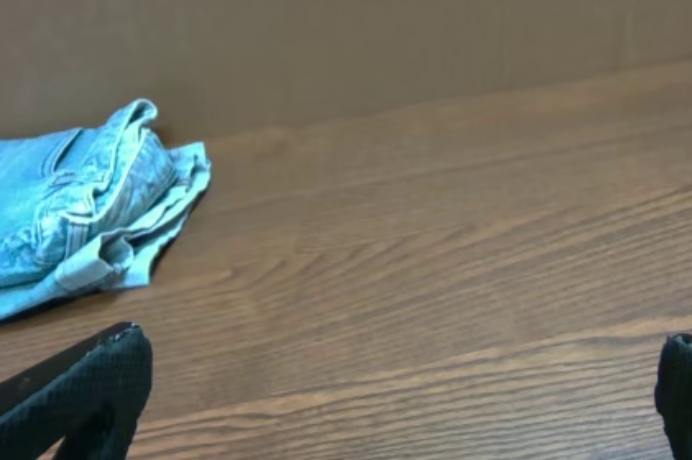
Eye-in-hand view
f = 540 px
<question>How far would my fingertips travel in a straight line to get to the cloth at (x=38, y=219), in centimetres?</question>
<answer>42.6</answer>
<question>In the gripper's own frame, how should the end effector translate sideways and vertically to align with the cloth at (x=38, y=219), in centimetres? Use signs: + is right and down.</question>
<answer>-28.7, 14.6</answer>
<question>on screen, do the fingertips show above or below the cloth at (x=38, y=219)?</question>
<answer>below</answer>
